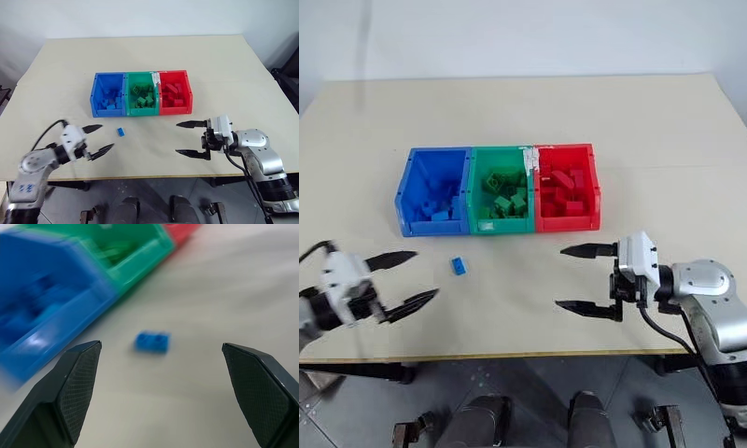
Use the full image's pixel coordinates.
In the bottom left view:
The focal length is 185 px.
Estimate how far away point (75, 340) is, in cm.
20.3
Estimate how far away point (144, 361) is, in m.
0.166
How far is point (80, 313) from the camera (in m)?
0.180
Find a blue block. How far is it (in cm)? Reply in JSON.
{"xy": [152, 340], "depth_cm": 18.0}
